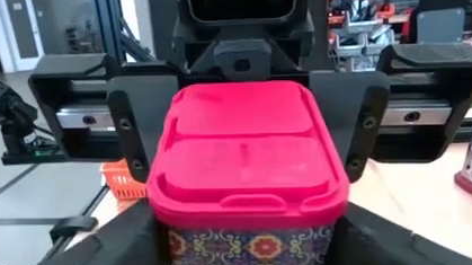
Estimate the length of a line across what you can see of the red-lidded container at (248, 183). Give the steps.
Actual span ~ 4.3 cm
Edges: (154, 211), (344, 211)
Span in pixels = 344 - 154 = 190 px
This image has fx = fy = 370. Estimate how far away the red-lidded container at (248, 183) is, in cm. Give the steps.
Distance from the camera = focal length * actual span / span in pixels = 370 * 4.3 / 190 = 8.4 cm
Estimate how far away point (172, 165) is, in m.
0.090
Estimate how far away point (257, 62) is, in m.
0.142
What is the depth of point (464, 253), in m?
0.373
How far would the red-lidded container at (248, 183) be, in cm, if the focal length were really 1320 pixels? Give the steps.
Distance from the camera = focal length * actual span / span in pixels = 1320 * 4.3 / 190 = 29.9 cm
